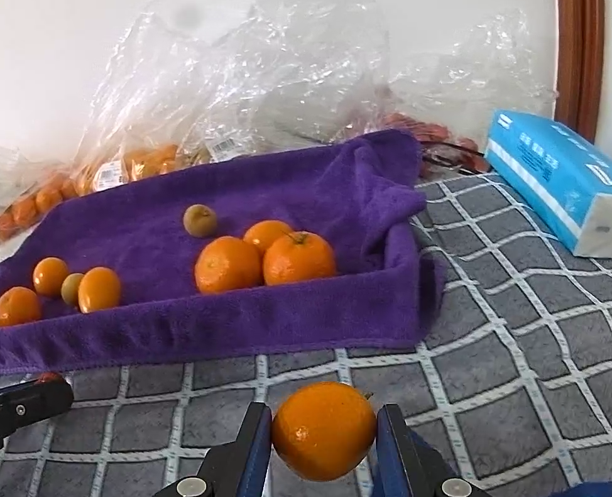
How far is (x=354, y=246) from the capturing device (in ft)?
0.87

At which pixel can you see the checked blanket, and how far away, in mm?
(600, 367), 151 mm

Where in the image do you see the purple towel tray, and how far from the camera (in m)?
[191,329], 0.194 m

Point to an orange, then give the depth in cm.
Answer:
(323, 431), 10.1 cm

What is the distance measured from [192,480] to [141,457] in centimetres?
10.9

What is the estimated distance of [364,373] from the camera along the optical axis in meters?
0.18

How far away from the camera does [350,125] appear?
0.39 meters

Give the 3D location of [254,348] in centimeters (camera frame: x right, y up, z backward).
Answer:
(-2.7, -5.2, -19.8)

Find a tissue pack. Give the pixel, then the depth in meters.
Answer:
(568, 191), 0.226 meters

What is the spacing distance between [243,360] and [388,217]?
0.387 feet

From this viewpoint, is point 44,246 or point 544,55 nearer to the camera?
point 44,246

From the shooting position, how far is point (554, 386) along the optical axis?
15.0cm

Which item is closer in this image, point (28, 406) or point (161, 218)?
point (28, 406)

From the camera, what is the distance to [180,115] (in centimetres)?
43.6

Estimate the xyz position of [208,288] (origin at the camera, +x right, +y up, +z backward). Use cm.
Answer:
(-5.7, -2.2, -22.2)

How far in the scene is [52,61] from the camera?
440 millimetres

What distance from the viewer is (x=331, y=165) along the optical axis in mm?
347

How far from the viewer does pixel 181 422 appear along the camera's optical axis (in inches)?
6.63

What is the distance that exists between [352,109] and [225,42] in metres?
0.20

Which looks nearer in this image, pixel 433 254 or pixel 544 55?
pixel 433 254

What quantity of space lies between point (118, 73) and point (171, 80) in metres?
0.07
